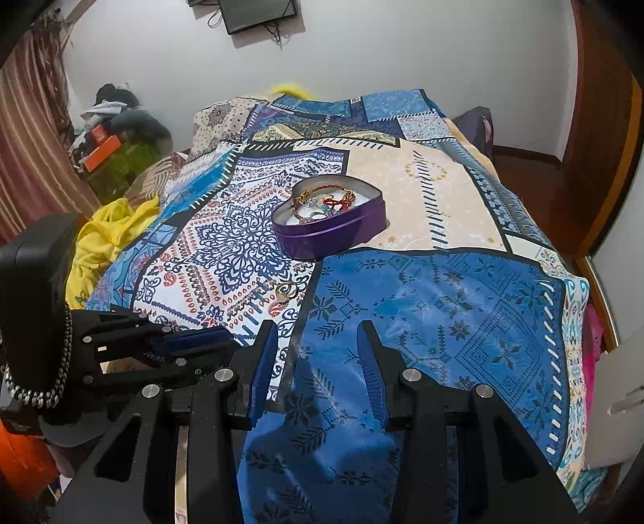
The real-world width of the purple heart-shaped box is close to 9.6 cm.
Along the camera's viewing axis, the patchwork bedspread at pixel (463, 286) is 14.6 cm out.
